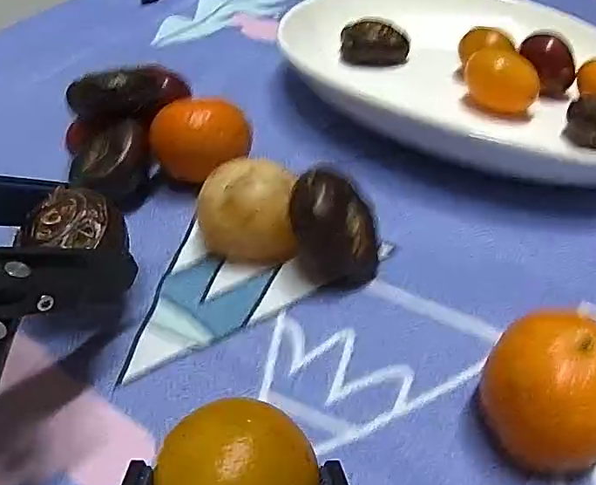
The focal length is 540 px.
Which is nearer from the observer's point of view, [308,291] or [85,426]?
[85,426]

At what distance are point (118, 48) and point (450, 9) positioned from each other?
10.32 inches

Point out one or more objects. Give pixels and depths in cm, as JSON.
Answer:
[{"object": "orange", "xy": [237, 476], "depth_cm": 9.6}]

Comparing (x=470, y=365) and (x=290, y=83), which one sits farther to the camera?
(x=290, y=83)

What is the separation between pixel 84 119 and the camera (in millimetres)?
237

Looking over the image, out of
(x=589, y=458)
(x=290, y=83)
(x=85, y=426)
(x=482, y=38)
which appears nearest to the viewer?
(x=589, y=458)

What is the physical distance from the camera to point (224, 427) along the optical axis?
0.341 ft

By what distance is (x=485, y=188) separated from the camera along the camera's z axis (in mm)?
237

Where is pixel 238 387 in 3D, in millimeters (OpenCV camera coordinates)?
(-18, 45, 162)

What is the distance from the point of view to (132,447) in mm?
145

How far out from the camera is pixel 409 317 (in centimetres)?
18.3

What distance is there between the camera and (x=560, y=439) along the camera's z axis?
0.119 metres

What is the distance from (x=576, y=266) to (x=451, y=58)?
190 mm

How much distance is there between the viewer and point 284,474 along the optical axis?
10.0 cm

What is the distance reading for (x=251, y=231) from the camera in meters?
0.190

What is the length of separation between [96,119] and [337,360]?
0.156 m

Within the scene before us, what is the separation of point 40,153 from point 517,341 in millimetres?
266

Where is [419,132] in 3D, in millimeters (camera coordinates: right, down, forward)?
(51, -47, 220)
